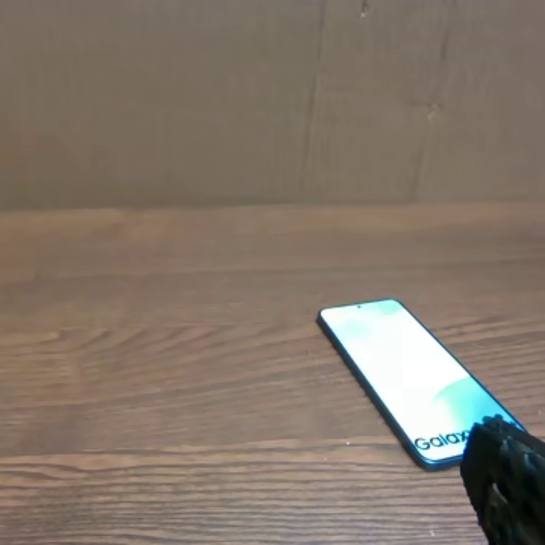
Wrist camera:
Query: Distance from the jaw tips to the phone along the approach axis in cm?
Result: 18.1 cm
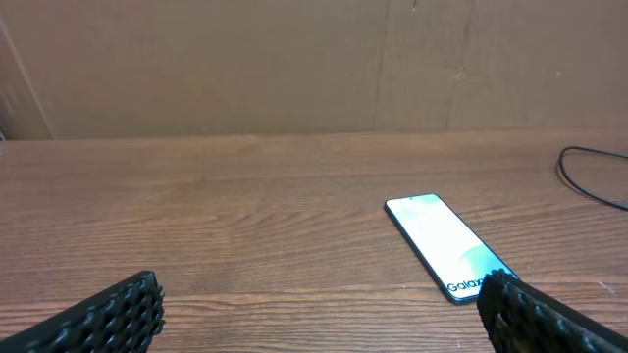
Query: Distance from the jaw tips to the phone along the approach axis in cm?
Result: 18.1 cm
